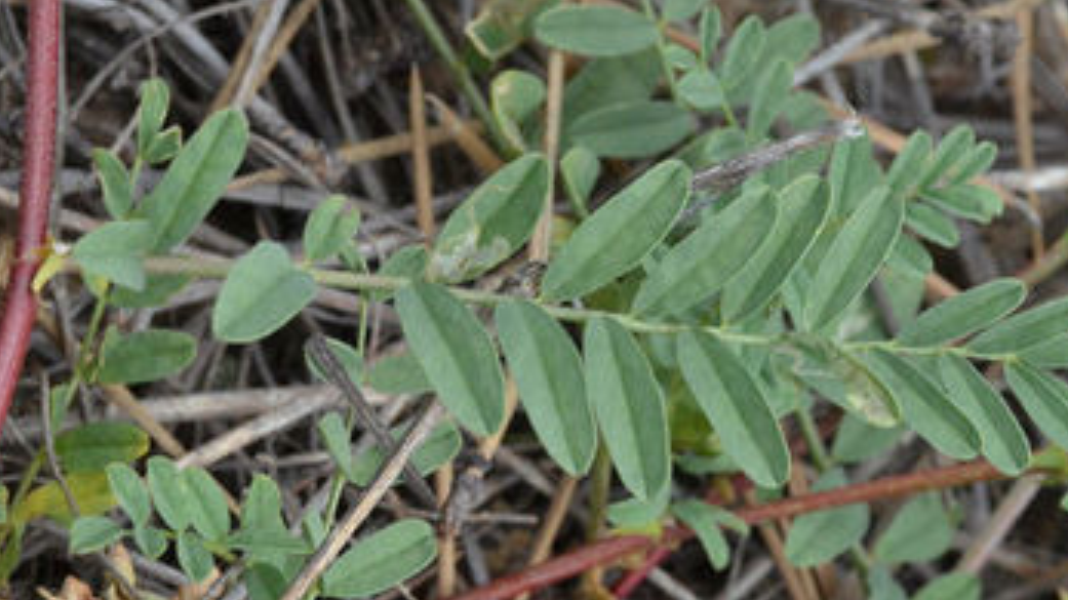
How far away does the small clover-like leaf at (260,293) sit from the point where this was shot, in mm?
Answer: 180
Which is more close to camera, the green stem at (561,312) or the spot at pixel (146,53)?
Answer: green stem at (561,312)
Tell me the distance from the viewpoint to the green leaflet at (629,407). (in mm)
Answer: 187
Find the depth of the spot at pixel (435,90). (in mm)
Answer: 256
